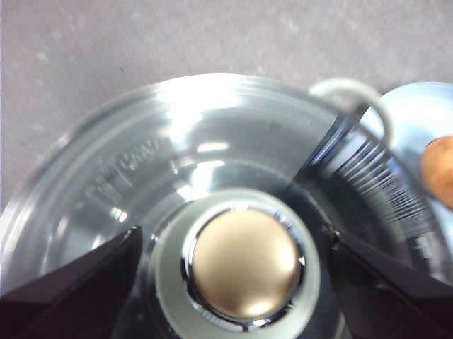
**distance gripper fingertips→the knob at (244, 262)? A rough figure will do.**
0.02 meters

